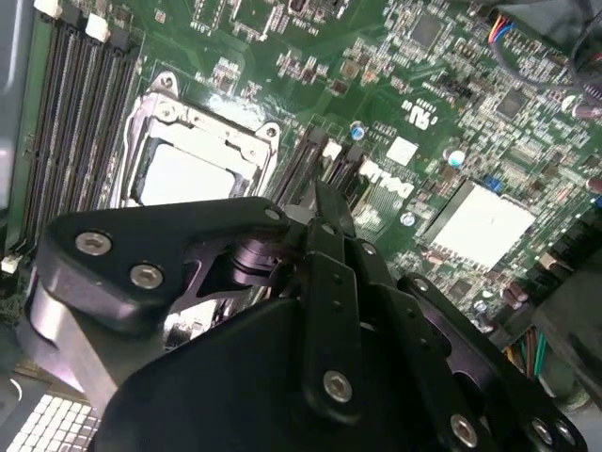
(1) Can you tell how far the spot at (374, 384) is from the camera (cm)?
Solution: 8 centimeters
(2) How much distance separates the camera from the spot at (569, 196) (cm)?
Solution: 21 centimeters
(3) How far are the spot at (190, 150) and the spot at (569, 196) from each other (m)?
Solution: 0.21 meters
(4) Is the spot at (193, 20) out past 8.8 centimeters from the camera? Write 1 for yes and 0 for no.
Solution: 1
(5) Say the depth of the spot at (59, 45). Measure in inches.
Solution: 7 inches
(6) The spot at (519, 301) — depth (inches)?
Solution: 9 inches
